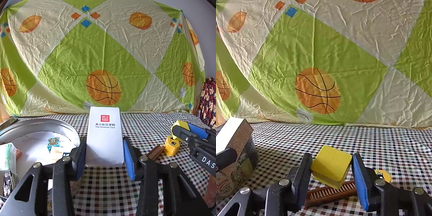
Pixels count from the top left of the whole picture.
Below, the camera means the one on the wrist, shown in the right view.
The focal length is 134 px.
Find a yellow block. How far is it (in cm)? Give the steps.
Position in the image: (331, 165)
Edges: (314, 158), (347, 173)
Size in the image = sqrt((347 - 314)^2 + (173 - 158)^2) = 36 px
Physical size ≈ 3.0 cm
Distance from the camera = focal length * physical size / size in the image = 134 * 3.0 / 36 = 11.2 cm
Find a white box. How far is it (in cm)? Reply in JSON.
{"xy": [229, 137], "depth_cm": 13.1}
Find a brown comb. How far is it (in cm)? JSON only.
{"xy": [329, 193], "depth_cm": 18.8}
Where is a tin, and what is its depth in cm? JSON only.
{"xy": [242, 165], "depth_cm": 20.4}
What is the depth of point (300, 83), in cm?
42.4
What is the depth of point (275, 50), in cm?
39.1
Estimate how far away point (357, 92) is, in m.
0.405
